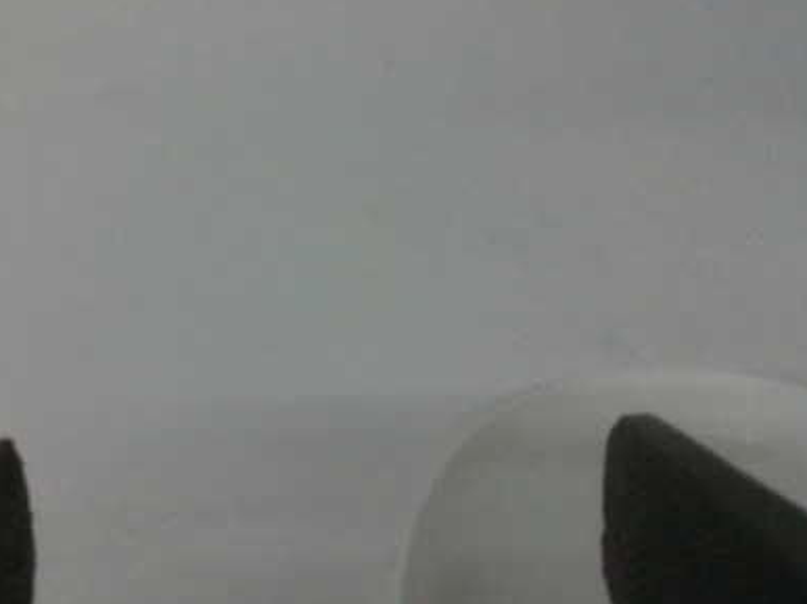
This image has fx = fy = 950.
Does the gripper lie to the left of the white bowl seen at <546, 452>? True or false?

True

Hey, if I nudge the gripper 370 mm forward, are the fingertips going to end up short of the white bowl seen at <546, 452>? True or false?

False

